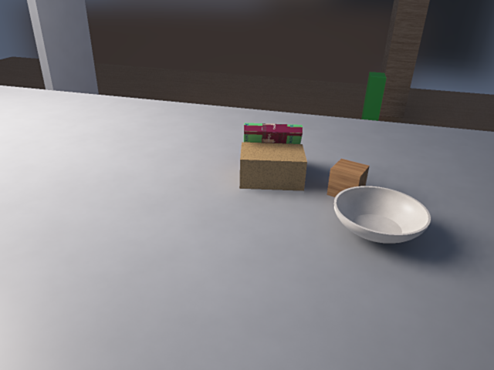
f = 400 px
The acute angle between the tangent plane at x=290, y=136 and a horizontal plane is 63°.
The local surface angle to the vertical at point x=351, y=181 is 0°.
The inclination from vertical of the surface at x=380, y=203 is 47°.
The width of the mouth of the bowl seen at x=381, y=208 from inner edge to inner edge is 10.7 cm.
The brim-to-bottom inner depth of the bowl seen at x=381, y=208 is 2.8 cm.
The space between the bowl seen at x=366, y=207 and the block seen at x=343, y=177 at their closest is 1.1 cm.
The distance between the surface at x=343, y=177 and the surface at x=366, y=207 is 5.2 cm.
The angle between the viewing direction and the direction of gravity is 62°.
